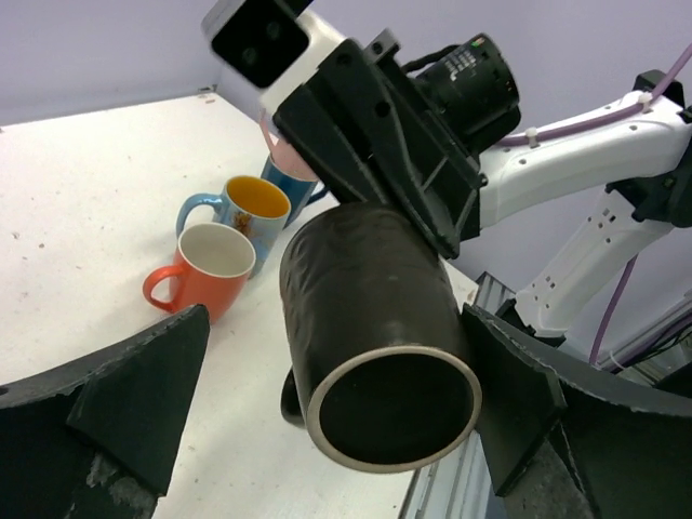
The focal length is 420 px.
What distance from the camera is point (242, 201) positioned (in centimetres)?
55.1

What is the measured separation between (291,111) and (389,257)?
4.57 inches

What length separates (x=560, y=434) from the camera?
0.07 meters

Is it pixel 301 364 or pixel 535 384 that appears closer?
pixel 535 384

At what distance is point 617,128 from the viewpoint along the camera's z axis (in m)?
0.34

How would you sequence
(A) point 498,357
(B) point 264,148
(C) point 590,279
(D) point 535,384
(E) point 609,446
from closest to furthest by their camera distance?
(E) point 609,446 → (D) point 535,384 → (A) point 498,357 → (C) point 590,279 → (B) point 264,148

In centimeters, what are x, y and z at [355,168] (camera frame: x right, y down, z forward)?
(0.1, -4.3, 19.0)

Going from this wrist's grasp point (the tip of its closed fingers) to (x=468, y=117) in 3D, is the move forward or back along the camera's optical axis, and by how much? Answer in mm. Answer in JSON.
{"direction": "forward", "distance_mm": 132}

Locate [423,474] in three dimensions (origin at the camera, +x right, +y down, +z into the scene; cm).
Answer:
(8.2, 24.6, 48.7)

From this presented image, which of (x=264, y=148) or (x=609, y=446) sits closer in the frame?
(x=609, y=446)

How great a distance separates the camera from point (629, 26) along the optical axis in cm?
62.8

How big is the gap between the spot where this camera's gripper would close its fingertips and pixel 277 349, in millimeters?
387

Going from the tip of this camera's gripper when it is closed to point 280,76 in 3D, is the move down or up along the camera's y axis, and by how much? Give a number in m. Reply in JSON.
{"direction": "up", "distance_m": 0.128}

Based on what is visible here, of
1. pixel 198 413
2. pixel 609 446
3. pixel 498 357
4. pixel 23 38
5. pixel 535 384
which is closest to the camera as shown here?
pixel 609 446

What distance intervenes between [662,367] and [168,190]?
1.08m

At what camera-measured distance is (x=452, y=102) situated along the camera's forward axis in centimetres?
27.4

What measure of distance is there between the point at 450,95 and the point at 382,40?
3.06 inches

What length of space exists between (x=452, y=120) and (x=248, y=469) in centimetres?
36.1

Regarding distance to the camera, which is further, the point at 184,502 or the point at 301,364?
the point at 184,502

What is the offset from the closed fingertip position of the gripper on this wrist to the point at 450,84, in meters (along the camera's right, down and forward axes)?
(0.072, -0.140, 0.124)

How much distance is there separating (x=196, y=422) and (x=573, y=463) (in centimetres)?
41.2

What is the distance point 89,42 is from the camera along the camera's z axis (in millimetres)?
638

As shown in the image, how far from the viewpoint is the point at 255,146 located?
83.2 cm

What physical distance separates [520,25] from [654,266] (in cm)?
48.0

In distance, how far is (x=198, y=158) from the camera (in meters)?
0.72

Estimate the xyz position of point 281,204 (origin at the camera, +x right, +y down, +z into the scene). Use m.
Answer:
(-0.093, -0.076, 0.552)

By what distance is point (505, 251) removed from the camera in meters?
0.86
